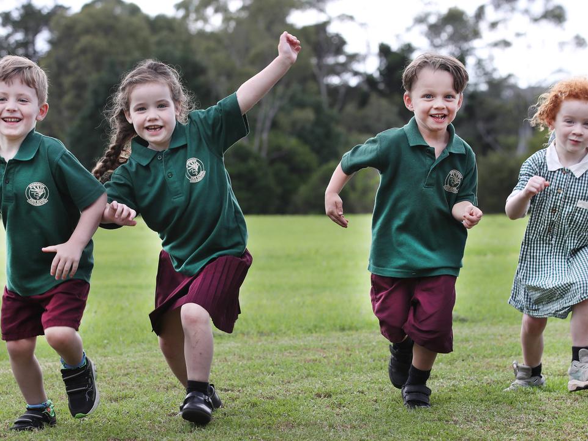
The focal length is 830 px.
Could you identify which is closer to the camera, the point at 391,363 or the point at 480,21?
the point at 391,363

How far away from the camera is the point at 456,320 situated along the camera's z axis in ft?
26.6

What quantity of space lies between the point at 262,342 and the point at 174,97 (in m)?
2.88

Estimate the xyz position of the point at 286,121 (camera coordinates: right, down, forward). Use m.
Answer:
(-0.40, -5.18, 43.62)

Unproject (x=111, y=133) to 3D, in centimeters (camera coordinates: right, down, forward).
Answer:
(-104, -49, 473)

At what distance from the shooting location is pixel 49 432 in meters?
4.11

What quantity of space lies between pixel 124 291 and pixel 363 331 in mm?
4073

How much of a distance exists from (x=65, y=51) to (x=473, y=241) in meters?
33.3

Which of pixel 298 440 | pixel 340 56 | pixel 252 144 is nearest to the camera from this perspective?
pixel 298 440

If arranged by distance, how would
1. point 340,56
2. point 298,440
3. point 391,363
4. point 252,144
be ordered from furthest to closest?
point 340,56
point 252,144
point 391,363
point 298,440

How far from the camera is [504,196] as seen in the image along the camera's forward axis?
1624 inches

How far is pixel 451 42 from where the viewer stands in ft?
159

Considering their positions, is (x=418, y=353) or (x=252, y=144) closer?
(x=418, y=353)

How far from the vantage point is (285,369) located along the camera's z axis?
5590 millimetres

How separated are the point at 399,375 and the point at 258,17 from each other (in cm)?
4634

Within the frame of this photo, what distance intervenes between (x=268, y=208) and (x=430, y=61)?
35.5m

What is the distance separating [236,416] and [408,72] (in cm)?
212

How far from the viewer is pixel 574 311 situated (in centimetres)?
475

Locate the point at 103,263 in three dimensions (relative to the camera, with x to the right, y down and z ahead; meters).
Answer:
(-3.23, 0.72, 14.13)

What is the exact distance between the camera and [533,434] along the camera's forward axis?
4.00m

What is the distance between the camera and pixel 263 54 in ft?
152

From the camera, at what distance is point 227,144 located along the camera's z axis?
14.8 feet

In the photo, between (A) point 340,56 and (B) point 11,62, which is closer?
(B) point 11,62
